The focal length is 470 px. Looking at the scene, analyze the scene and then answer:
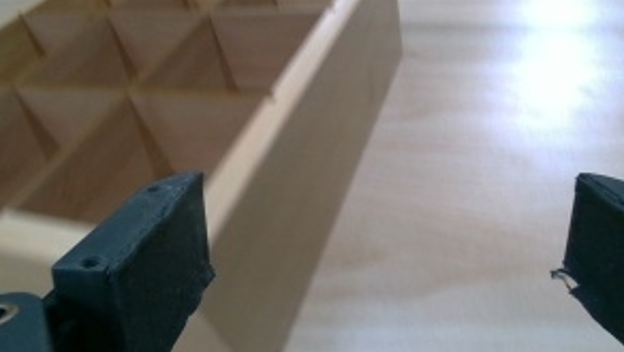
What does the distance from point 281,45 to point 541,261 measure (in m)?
0.161

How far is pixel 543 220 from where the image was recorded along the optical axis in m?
0.198

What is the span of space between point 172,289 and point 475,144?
7.73 inches

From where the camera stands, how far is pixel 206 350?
0.524ft

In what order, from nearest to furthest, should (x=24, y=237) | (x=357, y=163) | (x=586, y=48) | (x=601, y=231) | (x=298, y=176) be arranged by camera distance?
(x=601, y=231) → (x=24, y=237) → (x=298, y=176) → (x=357, y=163) → (x=586, y=48)

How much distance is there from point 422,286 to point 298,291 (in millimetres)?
51

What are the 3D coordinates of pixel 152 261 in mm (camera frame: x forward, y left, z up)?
(75, 25, -13)

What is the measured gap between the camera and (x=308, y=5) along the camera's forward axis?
298mm

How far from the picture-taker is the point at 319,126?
195mm

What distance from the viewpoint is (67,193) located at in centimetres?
18.6

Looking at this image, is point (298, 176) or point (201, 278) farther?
point (298, 176)

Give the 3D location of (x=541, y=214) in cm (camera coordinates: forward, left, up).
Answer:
(20.1, -10.3, -1.7)

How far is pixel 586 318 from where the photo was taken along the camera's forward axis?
16.5cm

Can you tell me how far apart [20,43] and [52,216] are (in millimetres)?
172

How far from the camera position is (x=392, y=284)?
19.5 cm

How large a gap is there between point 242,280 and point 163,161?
10.0 centimetres

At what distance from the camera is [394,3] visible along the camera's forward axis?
28.2 cm

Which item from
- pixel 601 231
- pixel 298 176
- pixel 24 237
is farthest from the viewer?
pixel 298 176

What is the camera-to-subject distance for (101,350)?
0.224ft

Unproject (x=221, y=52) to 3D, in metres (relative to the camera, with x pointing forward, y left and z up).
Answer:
(0.258, 0.049, 0.068)

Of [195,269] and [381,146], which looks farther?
[381,146]

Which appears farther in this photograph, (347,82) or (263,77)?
(263,77)

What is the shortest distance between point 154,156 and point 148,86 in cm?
3.3
